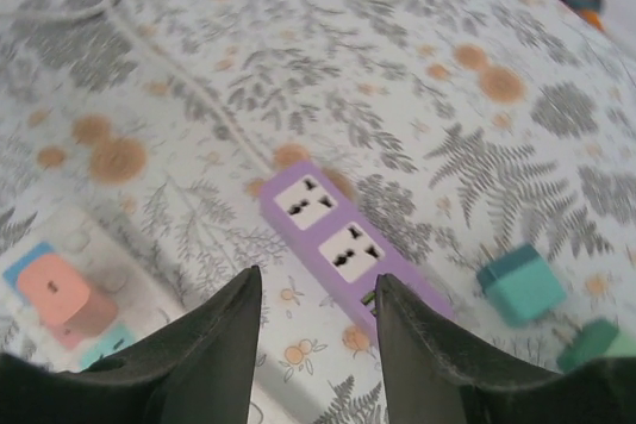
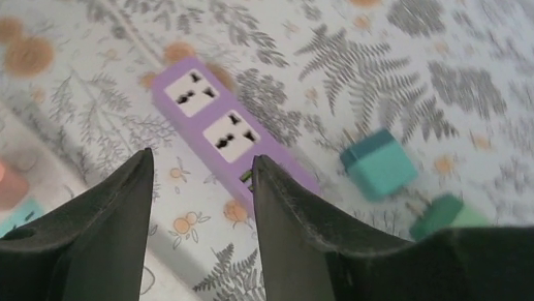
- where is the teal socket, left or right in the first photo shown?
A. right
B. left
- A.
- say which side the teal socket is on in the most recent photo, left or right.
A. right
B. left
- A.
